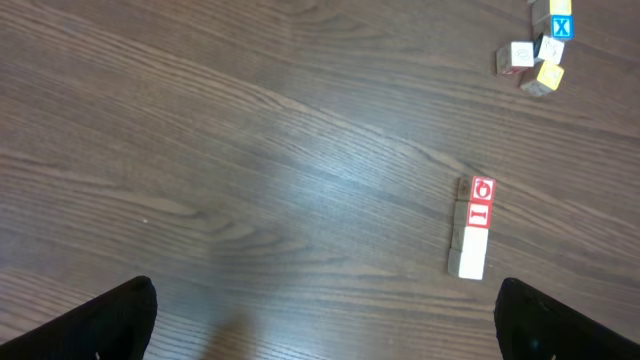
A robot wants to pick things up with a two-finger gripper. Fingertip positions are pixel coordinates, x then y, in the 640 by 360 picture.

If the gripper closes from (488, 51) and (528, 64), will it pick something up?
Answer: No

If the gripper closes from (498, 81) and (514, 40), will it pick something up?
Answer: Yes

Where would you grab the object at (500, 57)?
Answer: [[504, 88], [506, 34]]

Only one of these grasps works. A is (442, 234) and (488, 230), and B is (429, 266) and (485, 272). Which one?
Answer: A

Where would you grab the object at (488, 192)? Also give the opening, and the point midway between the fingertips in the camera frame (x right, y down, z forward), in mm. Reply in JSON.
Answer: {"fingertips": [[437, 229], [491, 241]], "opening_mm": 75, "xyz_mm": [180, 69, 409]}

